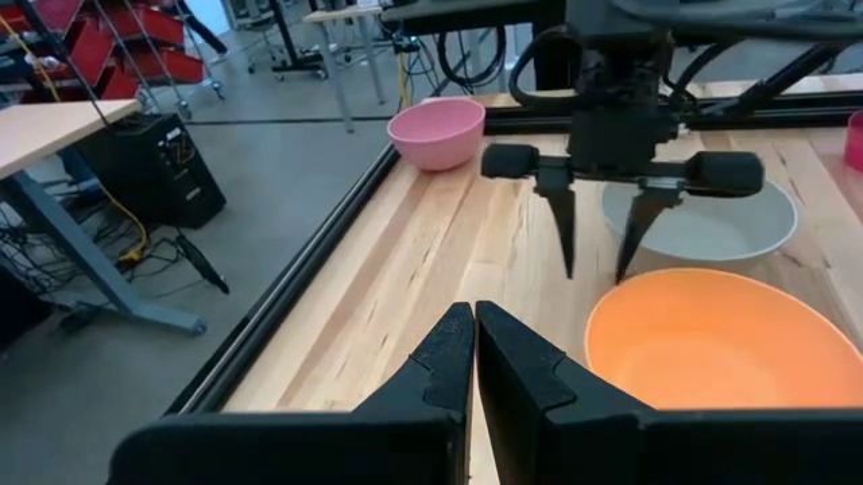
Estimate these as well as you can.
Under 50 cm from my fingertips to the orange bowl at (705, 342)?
Yes
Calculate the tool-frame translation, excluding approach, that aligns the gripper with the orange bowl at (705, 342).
21.8 cm to the right / 14.6 cm down
